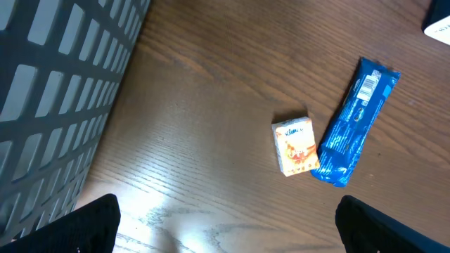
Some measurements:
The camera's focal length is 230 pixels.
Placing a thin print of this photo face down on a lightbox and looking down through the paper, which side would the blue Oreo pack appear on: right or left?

left

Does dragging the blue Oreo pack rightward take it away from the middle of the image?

yes

